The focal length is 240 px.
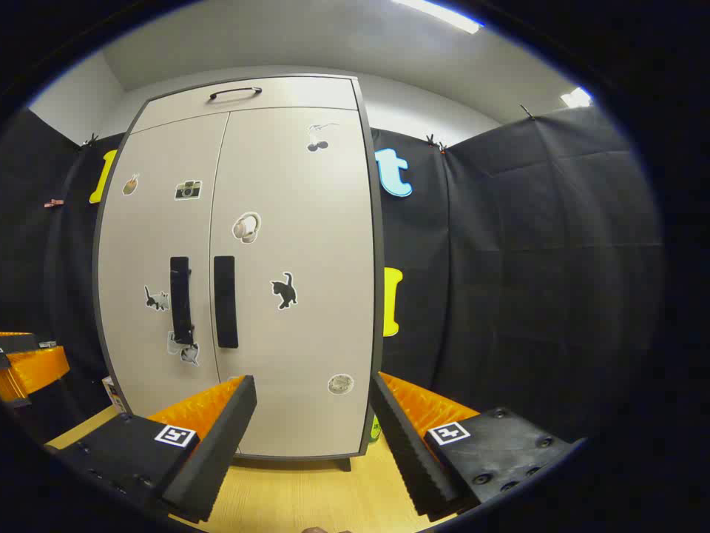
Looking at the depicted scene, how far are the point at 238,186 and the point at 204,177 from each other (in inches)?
2.78

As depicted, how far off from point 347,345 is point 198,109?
1.993ft

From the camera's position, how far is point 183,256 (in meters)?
0.296

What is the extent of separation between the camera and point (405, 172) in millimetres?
936

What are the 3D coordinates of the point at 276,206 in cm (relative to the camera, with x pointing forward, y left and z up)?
(33.0, 11.4, 10.4)

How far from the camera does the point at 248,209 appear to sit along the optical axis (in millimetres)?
320

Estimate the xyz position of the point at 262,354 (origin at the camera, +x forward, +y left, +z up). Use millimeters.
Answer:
(321, 139, -157)

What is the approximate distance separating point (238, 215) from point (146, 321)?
0.279 metres

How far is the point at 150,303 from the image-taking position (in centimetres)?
28.7

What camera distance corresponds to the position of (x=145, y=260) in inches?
11.16

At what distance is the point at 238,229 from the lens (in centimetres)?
31.5

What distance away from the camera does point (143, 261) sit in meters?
0.283

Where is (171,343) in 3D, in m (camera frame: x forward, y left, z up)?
(0.293, 0.309, -0.154)

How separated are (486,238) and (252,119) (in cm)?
95.2

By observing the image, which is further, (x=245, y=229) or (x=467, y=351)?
(x=467, y=351)

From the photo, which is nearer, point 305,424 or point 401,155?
point 305,424

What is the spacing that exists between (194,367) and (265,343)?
0.502 ft

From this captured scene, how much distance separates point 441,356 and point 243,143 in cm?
111.9

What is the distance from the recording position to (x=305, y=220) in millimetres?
338

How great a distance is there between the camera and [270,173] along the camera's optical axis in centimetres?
32.9

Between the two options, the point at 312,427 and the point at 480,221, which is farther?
the point at 480,221
